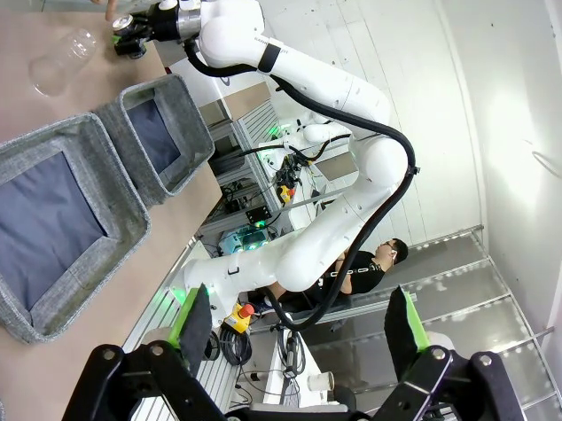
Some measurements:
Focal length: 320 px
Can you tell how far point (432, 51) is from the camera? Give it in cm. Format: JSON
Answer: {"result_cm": 283.9}
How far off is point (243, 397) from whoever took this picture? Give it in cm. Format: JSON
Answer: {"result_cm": 92.5}
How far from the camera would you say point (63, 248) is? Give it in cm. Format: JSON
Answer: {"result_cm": 39.8}
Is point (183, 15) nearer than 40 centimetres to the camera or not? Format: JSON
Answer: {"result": false}
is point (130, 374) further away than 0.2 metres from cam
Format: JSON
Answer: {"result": false}
